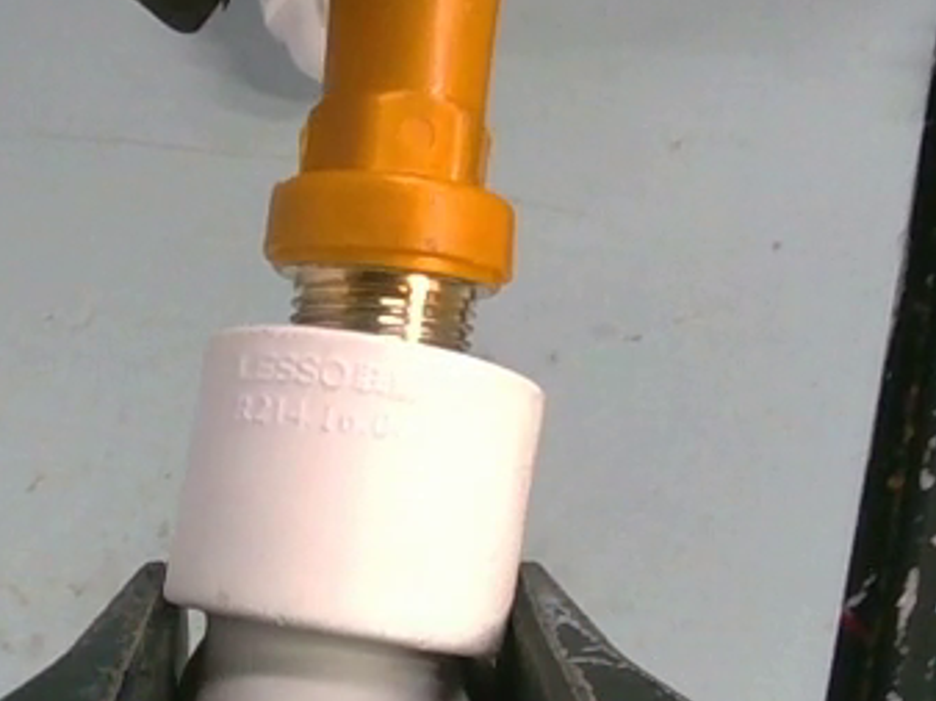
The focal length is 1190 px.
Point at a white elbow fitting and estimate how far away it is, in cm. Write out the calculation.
Location: (358, 477)
Endpoints: (167, 591), (499, 638)
Span in pixels = √((499 − 167)² + (638 − 591)²) = 335 px
True span ≈ 3.5 cm
Depth = focal length × true span ÷ span in pixels = 1190 × 3.5 ÷ 335 = 12.4 cm
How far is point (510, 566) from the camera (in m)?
0.125
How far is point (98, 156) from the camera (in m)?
0.403
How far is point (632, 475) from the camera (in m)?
0.349
